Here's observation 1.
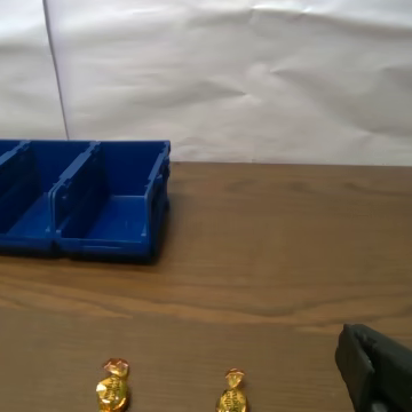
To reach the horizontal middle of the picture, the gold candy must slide right.
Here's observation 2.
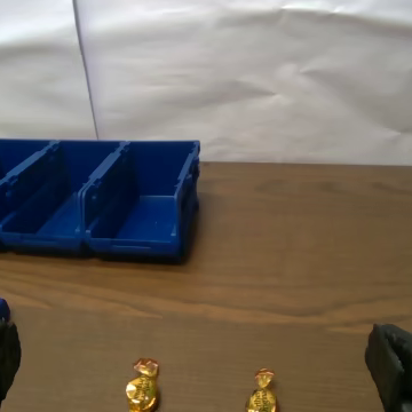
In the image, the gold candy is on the left.
